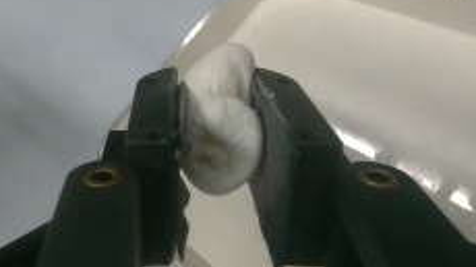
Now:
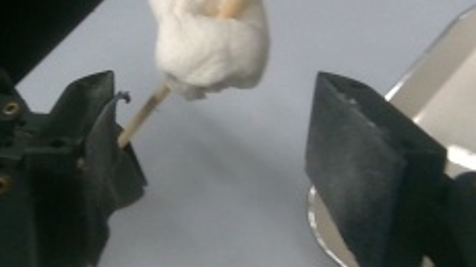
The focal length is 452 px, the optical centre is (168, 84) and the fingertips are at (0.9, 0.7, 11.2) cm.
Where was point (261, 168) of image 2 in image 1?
[66, 126]
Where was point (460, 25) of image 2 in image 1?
out of view
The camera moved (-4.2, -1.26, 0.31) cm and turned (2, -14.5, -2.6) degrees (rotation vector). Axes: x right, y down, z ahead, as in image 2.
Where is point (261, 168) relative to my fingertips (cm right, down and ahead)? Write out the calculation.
Match in image 1: (66, 126)
Lens distortion: small
Without the rotation = (66, 126) rotated by (-2, 14.5, 2.6) degrees = (180, 139)
Shift in x = 180 - 261 = -81 px
Pixels from centre = 180 - 168 = 12 px
Depth = (focal length × move right - pixels from centre × move ahead) / shift = (452 × (-4.2) - 12 × 0.31) / (-81) = (-1898.4 - 3.72) / (-81) = -1902.12 / (-81) = 23.5 cm
Right of the camera = (x - centre x) × depth / focal length = (261 - 168) × 23.5 / 452 = 4.8 cm
Down from the camera = (y - centre y) × depth / focal length = (168 - 84) × 23.5 / 452 = 4.4 cm
Offset = (right, down, depth) - fingertips = (4.8, 4.4, 23.5) - (0.9, 0.7, 11.2) = (3.9, 3.7, 12.3) cm
Between the fingers? no
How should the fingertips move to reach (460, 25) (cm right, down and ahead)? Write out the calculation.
Match in image 1: out of view, so can't triangulate
Depth ≈ 20.8 cm
Right of the camera ≈ 13.6 cm
Down from the camera ≈ -2.7 cm
Offset = (right, down, depth) - fingertips = (13.6, -2.7, 20.8) - (0.9, 0.7, 11.2) = (12.7, -3.4, 9.6) cm
Between the fingers? no
